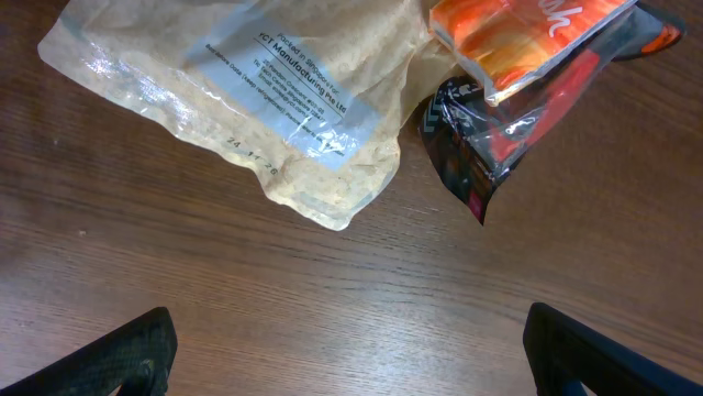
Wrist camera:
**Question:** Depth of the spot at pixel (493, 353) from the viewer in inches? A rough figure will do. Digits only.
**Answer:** 10

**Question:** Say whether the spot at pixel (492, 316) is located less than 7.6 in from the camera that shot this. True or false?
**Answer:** false

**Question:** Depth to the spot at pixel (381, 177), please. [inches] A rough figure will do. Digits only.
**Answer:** 7

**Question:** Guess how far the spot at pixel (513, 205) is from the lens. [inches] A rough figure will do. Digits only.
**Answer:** 9

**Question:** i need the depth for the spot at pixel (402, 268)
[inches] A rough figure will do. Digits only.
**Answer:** 9

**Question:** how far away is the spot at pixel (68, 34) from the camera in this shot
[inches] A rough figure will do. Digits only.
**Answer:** 5

